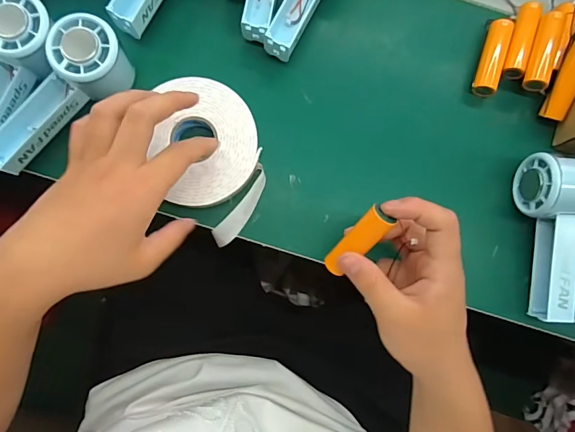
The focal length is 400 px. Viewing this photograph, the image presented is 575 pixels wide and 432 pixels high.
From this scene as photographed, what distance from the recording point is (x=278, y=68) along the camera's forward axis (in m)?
0.392

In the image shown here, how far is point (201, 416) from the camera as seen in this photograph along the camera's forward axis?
0.344 meters

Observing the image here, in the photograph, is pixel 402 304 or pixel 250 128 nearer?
pixel 402 304

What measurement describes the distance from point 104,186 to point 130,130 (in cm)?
4.4

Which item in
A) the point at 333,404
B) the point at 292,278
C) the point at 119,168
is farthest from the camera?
the point at 292,278

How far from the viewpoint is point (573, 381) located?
1167mm

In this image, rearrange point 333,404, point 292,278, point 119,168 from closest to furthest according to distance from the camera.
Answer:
point 119,168 → point 333,404 → point 292,278

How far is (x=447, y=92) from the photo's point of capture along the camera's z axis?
1.315 feet

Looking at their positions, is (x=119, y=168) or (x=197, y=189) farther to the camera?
(x=197, y=189)

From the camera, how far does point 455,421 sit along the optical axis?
0.320 meters

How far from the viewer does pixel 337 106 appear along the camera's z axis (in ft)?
1.285

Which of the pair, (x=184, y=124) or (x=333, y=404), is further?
(x=333, y=404)

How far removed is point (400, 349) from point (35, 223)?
285 millimetres

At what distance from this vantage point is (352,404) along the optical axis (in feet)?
2.042

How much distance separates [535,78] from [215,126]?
0.998ft

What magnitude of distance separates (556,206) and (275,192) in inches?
9.77

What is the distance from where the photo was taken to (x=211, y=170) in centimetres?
36.3

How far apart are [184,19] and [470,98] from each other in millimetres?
294

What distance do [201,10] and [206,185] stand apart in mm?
177

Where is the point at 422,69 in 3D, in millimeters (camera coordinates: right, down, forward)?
(137, -148, 406)

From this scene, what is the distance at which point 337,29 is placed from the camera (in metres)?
0.399

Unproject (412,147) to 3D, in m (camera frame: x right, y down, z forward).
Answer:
(0.125, -0.069, 0.399)

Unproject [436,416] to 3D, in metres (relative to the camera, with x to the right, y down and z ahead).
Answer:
(0.123, 0.166, 0.326)
